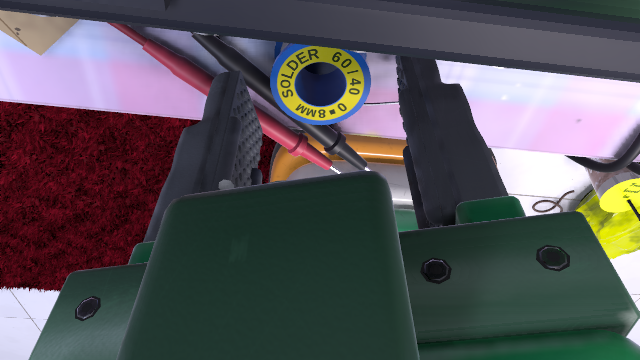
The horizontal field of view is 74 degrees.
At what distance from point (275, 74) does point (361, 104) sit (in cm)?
3.4

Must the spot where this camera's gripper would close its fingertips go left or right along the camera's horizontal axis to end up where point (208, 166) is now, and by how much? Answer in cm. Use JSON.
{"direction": "left", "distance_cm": 3.1}

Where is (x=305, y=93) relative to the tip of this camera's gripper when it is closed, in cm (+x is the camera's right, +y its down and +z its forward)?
(-0.7, 0.0, 0.7)

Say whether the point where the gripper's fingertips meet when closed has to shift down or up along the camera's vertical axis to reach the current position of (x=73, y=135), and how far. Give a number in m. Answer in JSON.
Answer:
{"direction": "up", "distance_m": 0.061}

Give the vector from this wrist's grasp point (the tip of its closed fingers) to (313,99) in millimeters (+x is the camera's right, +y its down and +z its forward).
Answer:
(-4, 2, 7)

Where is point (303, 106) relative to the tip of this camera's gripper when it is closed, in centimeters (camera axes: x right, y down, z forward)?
(-0.7, 0.5, 0.4)

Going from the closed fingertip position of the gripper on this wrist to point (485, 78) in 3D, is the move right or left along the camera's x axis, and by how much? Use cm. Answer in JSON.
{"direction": "right", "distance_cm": 6.7}

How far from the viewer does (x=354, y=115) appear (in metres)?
0.19

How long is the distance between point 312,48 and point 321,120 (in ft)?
0.10

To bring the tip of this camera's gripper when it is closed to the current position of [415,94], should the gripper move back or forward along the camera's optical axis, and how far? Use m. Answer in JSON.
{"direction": "back", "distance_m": 0.036}

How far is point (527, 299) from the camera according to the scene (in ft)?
0.20

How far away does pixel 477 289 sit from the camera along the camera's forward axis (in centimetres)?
6.5

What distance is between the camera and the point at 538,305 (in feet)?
0.20

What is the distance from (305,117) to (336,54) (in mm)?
28

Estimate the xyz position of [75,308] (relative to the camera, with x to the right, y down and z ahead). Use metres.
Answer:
(-0.044, 0.023, 0.077)

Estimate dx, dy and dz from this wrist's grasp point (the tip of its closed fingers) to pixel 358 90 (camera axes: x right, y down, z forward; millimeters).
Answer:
(13, 0, 0)

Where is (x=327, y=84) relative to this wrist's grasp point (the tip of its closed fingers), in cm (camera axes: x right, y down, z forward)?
(0.2, -0.5, 1.4)

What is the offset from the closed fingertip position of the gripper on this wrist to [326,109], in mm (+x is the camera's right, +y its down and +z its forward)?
(1, 6, 5)

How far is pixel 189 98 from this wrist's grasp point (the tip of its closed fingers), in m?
0.06

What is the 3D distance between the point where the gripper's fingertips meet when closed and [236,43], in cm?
4.1
